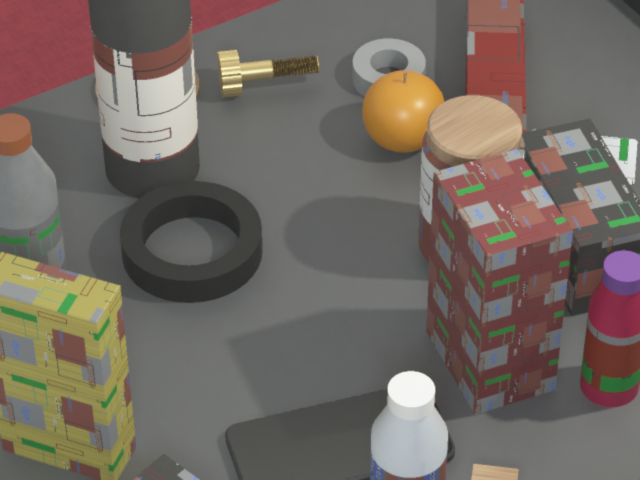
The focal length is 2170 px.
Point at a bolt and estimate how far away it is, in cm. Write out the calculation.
Location: (258, 70)
Edges: (218, 74), (318, 63)
Apparent size = sqrt((318 - 218)^2 + (74 - 63)^2) = 101 px
True size ≈ 8.6 cm
Distance from the camera = focal length * true size / apparent size = 2170 * 8.6 / 101 = 184.8 cm
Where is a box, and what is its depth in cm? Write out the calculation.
Location: (497, 280)
Edges: (493, 408), (505, 152)
Apparent size = sqrt((505 - 493)^2 + (408 - 152)^2) = 256 px
True size ≈ 18.8 cm
Distance from the camera = focal length * true size / apparent size = 2170 * 18.8 / 256 = 159.4 cm
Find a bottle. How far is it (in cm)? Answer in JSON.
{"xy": [613, 334], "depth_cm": 151.1}
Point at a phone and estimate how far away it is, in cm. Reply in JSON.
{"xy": [311, 441], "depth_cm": 153.2}
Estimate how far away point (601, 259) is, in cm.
159.2
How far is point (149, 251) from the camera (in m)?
1.644
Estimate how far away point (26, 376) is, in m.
1.466
